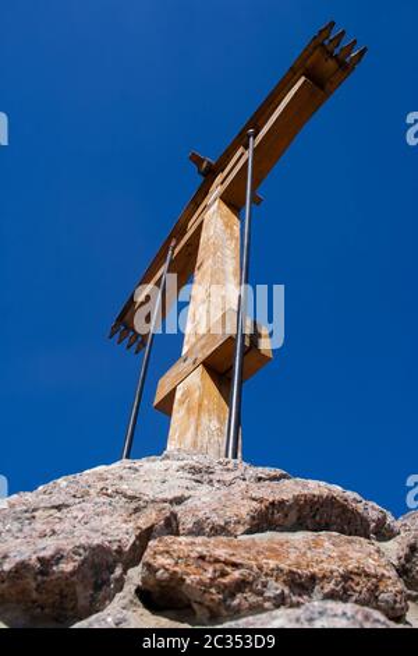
Q: What is the depth value of point column 198, row 412?
A: 380 centimetres.
Q: The wooden cross vs point column 244, row 531: is the first one farther from the camera? Write 1 for yes and 0 for no.
A: 1
Q: Range to point column 215, row 341?
A: 391 centimetres.
Q: Tell me how far it is between point column 215, row 341 and the wooden cross at column 219, row 253.
A: 87 centimetres.
Q: Tell me how far into the scene point column 337, row 55 sits, measured from the camera.
A: 534 centimetres.
Q: Using depth, how far is point column 337, row 55 from point column 198, row 412?
A: 266 centimetres.
